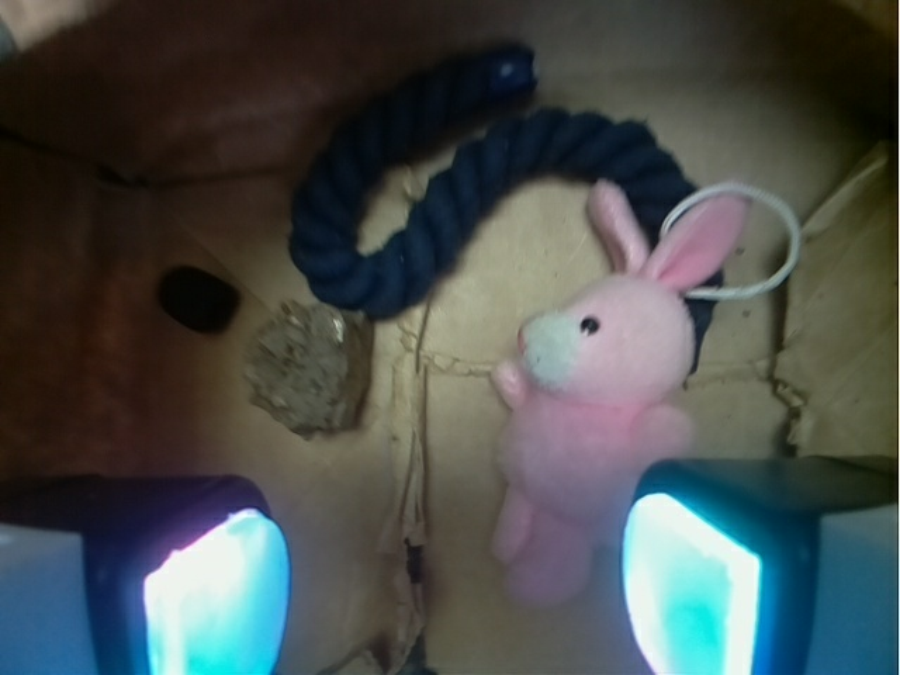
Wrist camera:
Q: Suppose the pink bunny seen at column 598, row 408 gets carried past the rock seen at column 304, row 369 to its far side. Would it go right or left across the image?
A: Left.
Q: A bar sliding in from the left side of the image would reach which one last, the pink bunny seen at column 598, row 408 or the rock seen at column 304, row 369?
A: The pink bunny.
